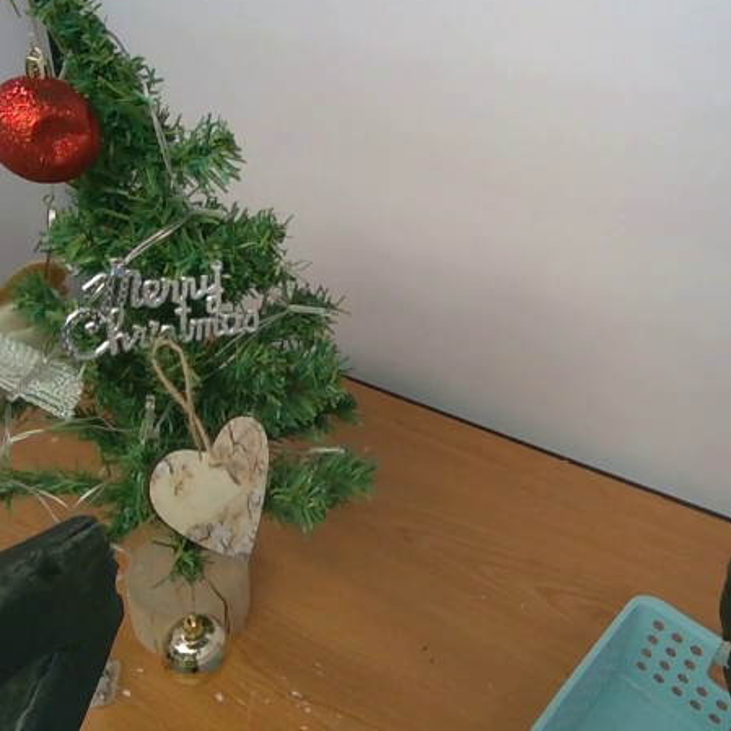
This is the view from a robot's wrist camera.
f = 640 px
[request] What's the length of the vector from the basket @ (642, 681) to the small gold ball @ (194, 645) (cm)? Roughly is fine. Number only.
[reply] 35
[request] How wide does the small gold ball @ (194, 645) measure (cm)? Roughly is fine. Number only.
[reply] 3
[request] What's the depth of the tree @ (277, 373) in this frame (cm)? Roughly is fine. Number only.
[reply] 36
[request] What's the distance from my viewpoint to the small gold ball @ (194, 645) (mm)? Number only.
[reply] 359
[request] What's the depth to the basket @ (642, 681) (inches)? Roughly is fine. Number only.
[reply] 20
